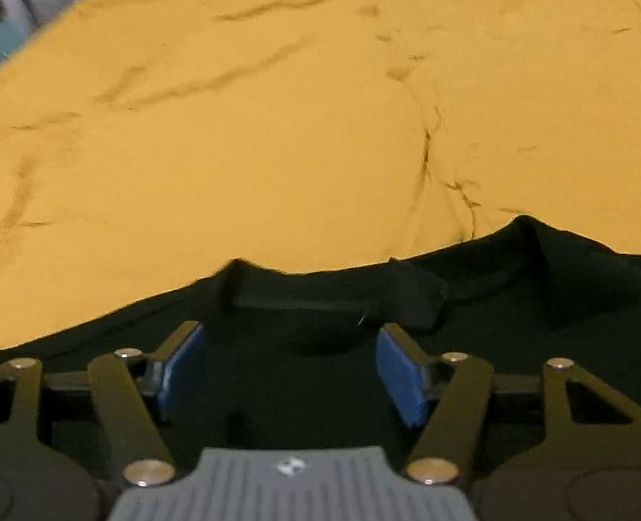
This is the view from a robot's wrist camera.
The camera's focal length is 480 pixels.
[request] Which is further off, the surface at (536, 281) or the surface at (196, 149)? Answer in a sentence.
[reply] Measured from the camera, the farther of the surface at (536, 281) and the surface at (196, 149) is the surface at (196, 149).
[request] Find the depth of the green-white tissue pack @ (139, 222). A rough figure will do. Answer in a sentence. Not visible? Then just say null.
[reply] null
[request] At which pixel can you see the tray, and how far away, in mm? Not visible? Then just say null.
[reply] null
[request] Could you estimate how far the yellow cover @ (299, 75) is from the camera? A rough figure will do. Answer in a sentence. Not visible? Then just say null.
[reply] The photo places the yellow cover @ (299, 75) at a depth of 444 millimeters.
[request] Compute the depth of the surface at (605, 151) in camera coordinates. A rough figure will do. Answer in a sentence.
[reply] Measured from the camera, the surface at (605, 151) is 267 millimeters away.
